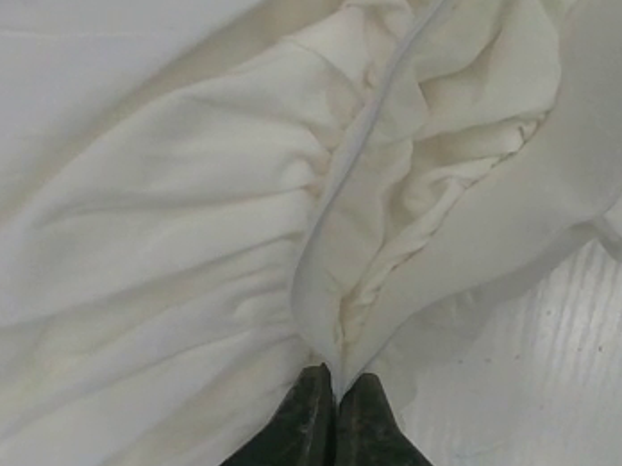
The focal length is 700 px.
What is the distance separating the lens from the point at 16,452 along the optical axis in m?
0.206

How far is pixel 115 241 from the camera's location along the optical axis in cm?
19.7

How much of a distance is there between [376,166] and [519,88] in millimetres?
42

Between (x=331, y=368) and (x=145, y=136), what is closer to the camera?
(x=331, y=368)

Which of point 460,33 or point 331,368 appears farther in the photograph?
point 460,33

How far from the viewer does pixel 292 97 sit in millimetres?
189

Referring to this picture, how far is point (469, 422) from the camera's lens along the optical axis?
8.23 inches

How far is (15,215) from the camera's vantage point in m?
0.208

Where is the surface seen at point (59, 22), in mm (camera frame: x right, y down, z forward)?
(-69, -58, 206)

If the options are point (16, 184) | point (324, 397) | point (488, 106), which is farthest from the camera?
point (16, 184)

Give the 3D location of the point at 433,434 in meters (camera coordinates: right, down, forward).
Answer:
(0.038, 0.063, 0.210)

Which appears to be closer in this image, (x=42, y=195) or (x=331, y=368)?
(x=331, y=368)

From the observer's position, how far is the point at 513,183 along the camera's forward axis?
0.592 feet

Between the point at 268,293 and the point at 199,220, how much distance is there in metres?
0.027

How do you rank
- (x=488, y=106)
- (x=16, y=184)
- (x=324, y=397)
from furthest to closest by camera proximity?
(x=16, y=184)
(x=488, y=106)
(x=324, y=397)

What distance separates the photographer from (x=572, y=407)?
0.206 m

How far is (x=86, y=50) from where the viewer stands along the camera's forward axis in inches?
8.04

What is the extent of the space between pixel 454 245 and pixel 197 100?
77 mm

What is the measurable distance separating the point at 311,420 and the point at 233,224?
0.295 ft

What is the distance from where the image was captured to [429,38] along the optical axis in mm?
180

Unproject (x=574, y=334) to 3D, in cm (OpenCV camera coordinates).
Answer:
(8.0, 3.1, 20.3)

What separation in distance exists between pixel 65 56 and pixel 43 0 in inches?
0.62

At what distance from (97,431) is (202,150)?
0.085 m
